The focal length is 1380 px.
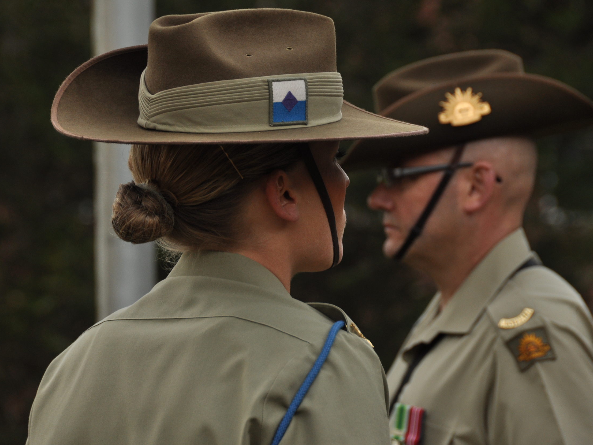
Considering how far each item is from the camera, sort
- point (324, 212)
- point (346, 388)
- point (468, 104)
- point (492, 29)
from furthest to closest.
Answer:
point (492, 29) > point (468, 104) > point (324, 212) > point (346, 388)

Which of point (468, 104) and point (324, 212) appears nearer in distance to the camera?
point (324, 212)

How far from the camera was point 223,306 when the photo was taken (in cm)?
281

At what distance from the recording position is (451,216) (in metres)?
5.66

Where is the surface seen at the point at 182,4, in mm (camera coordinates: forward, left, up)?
(10970, 904, 1734)

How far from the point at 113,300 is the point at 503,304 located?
1.87 meters

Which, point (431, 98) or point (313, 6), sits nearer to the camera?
point (431, 98)

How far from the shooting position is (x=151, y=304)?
9.77ft

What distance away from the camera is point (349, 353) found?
270 centimetres

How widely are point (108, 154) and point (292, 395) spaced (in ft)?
12.0

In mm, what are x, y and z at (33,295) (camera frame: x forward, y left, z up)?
(11636, 2220, -612)

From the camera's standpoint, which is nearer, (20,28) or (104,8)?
(104,8)

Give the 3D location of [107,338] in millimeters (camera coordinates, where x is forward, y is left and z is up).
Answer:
(2909, 398, -244)

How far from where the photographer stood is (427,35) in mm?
11952

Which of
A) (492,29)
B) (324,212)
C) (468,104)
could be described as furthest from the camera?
(492,29)

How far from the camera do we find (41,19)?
11706 mm

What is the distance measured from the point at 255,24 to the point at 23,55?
351 inches

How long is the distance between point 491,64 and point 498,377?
1.73m

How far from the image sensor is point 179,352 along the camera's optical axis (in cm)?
271

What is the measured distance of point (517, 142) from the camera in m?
5.76

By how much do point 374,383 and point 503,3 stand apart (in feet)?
27.8

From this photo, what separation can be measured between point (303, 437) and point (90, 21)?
9.63 metres

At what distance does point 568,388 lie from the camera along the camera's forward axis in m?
4.48
